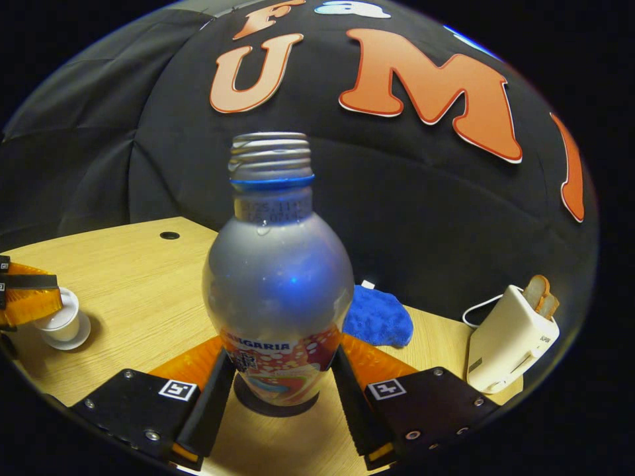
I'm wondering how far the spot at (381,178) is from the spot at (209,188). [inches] 16.3 in.
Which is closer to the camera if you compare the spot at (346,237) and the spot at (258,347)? The spot at (258,347).
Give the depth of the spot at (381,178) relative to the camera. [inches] 14.2 in.
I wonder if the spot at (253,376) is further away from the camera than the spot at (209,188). No.
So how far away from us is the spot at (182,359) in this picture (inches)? 3.2 in.
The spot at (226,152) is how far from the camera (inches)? 17.5 in.
